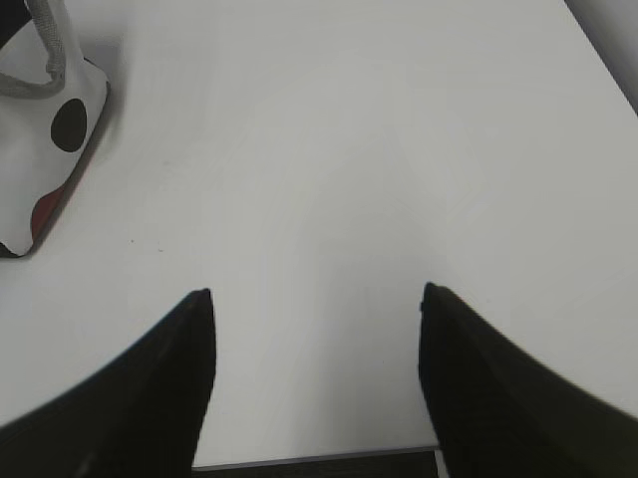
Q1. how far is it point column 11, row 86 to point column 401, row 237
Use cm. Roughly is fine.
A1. 31 centimetres

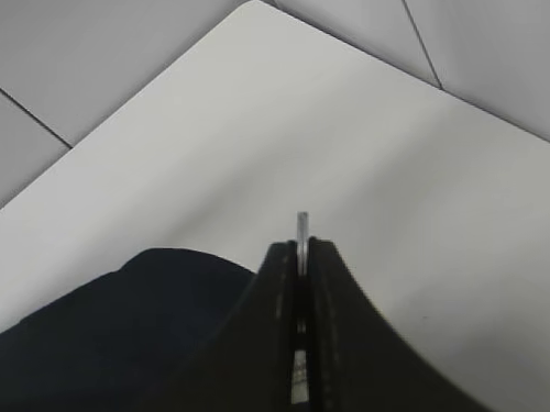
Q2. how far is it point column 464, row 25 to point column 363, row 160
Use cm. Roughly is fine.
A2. 14 centimetres

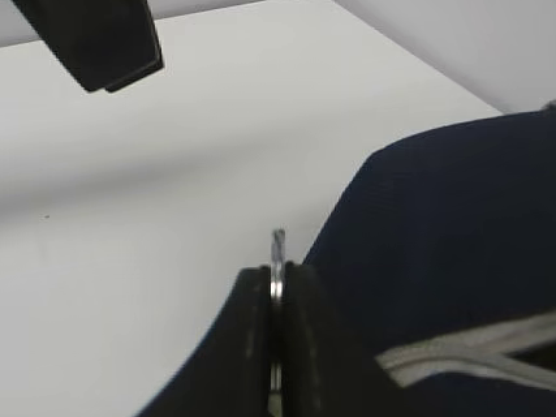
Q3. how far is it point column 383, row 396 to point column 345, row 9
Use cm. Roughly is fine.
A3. 80 centimetres

